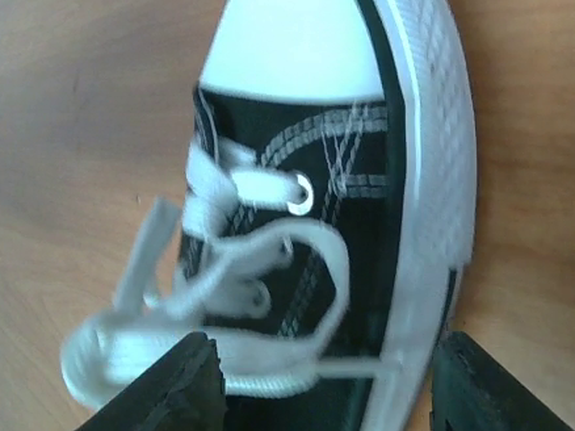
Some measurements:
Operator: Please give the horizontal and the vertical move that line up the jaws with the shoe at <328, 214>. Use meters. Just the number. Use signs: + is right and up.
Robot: (0.000, 0.011)
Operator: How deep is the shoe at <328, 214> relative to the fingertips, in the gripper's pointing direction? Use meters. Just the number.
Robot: 0.035
